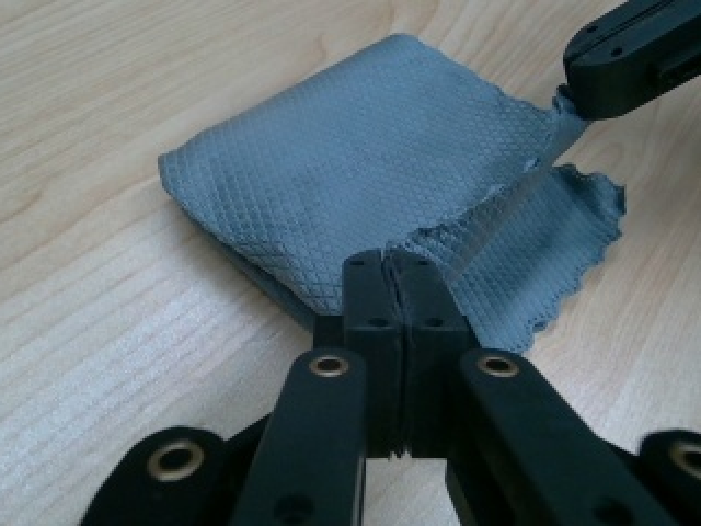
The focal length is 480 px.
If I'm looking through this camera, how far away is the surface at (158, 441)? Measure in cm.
It's roughly 5.9 cm from the lens.

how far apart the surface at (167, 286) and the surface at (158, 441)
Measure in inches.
My estimate is 3.4 in.

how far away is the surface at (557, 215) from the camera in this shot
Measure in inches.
Approximately 6.9 in.

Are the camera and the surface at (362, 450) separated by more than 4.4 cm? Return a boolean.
True

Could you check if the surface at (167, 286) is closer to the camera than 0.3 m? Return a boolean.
True

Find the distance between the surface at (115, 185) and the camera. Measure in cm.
Maybe 15.5 cm.

